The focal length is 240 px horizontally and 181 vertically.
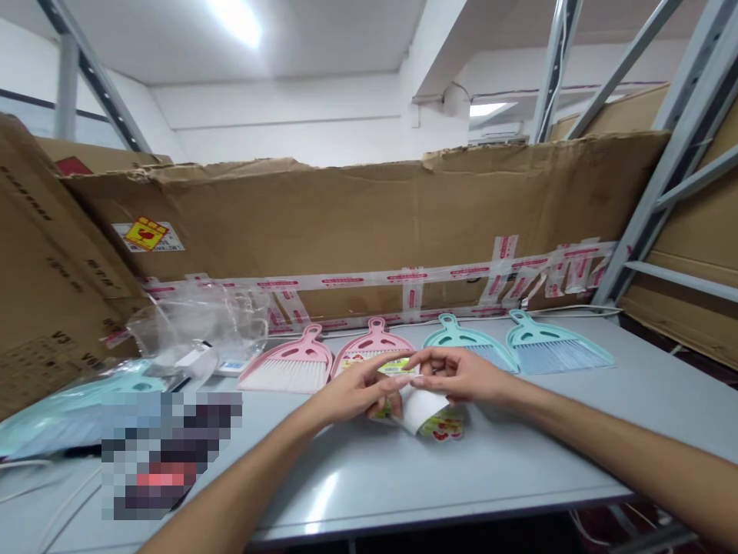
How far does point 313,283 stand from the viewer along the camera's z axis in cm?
51.6

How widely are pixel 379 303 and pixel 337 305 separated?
0.096m

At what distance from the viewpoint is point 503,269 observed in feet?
1.648

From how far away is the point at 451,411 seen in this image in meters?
0.369

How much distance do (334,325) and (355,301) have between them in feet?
0.388

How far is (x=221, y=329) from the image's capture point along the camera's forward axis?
0.502 meters

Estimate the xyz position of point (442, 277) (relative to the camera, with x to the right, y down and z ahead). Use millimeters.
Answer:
(156, 1, 507)

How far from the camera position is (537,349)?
461 millimetres

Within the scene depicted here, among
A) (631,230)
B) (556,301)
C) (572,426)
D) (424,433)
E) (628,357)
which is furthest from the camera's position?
(556,301)

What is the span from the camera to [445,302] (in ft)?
1.888

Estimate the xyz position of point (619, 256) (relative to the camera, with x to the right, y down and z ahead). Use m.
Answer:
(0.550, -0.058, 0.503)

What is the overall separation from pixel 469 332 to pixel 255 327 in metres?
0.451

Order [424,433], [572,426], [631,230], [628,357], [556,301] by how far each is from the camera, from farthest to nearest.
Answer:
[556,301], [631,230], [628,357], [424,433], [572,426]

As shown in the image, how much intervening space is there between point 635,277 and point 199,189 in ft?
2.958

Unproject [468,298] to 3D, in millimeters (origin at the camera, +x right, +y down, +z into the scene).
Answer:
(237, 69, 567)

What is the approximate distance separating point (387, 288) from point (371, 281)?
2.06 inches

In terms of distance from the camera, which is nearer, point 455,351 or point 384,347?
point 455,351

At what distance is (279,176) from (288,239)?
0.133 m

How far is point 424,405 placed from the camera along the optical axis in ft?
1.015

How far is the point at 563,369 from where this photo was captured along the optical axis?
0.413m

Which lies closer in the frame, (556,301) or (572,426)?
(572,426)

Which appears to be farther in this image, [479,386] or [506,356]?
[506,356]

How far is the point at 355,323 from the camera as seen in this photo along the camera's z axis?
61.0 centimetres
